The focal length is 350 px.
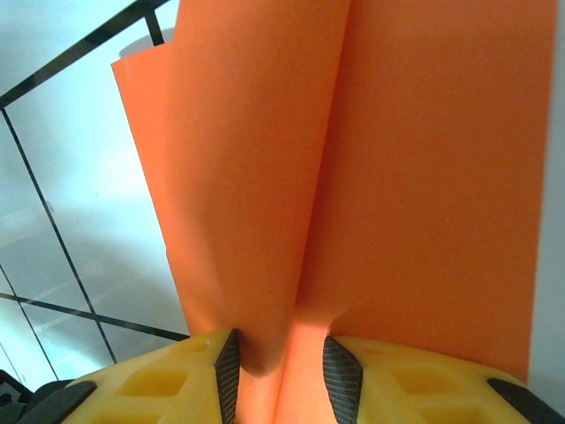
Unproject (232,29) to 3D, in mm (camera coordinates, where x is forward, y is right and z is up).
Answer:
(64, -9, 34)

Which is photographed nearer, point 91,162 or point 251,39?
point 251,39

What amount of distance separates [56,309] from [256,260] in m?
0.152

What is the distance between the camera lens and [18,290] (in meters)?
0.200

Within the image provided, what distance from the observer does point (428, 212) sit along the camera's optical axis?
0.062 metres

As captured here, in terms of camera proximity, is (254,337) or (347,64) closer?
(347,64)

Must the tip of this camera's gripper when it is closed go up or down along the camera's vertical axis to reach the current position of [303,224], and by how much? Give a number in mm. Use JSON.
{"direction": "up", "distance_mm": 32}

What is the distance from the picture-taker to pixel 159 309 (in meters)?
0.122

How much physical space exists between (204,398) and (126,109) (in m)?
0.072

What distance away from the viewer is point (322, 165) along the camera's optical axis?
6.9 centimetres

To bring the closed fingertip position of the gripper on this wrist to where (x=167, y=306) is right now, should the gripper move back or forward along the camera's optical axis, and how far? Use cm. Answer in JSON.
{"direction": "forward", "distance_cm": 2.5}

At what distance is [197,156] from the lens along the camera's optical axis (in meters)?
0.079

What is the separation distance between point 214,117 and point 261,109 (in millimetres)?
11

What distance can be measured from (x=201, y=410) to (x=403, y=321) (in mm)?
43

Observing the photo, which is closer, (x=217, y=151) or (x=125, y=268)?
(x=217, y=151)

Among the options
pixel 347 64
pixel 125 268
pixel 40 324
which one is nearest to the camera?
pixel 347 64

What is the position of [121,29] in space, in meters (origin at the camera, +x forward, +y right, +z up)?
(0.082, -0.038, 0.044)

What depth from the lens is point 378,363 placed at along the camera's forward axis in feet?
0.228

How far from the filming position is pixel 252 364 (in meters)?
0.096

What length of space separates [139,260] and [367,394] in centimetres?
8.3

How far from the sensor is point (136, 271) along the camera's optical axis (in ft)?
0.394

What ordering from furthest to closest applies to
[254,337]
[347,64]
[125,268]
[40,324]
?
[40,324]
[125,268]
[254,337]
[347,64]

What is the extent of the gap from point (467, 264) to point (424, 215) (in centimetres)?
1.2

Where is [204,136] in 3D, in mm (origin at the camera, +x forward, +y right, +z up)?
(76, -17, 17)

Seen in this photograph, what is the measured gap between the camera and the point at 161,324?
0.125m

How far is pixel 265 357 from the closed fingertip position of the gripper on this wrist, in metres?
0.008

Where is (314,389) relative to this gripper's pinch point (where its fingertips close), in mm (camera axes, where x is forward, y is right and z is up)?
(0, 7, -12)
